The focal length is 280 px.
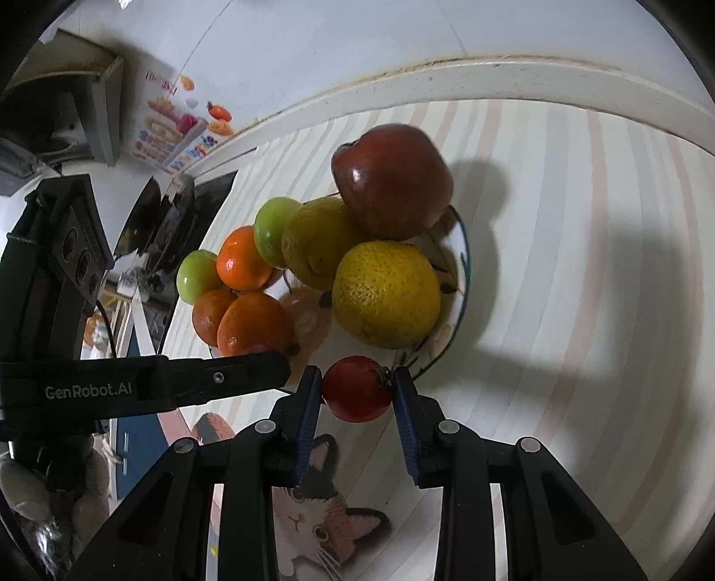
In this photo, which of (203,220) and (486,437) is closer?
(486,437)

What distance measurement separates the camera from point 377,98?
257 mm

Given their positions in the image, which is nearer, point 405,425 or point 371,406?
point 405,425

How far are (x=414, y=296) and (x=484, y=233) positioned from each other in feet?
0.27

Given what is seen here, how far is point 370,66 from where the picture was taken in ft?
0.72

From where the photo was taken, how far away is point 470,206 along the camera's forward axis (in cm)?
17.5

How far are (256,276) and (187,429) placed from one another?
25.7 centimetres

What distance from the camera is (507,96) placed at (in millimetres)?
176

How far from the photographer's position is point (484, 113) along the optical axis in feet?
0.62

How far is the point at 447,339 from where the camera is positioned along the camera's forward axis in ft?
0.43

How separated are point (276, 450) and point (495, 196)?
0.637 feet

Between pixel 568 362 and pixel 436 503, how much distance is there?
11.0cm

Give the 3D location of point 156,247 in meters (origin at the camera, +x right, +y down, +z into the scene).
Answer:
(-0.517, -0.146, 0.571)

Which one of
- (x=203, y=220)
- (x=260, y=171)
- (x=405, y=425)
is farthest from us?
(x=203, y=220)

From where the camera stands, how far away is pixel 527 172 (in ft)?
0.51

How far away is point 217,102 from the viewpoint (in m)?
0.35

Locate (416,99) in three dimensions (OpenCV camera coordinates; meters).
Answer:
(0.067, -0.224, 0.237)

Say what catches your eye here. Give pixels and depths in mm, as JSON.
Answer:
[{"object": "plate", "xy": [460, 268], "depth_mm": 138}]
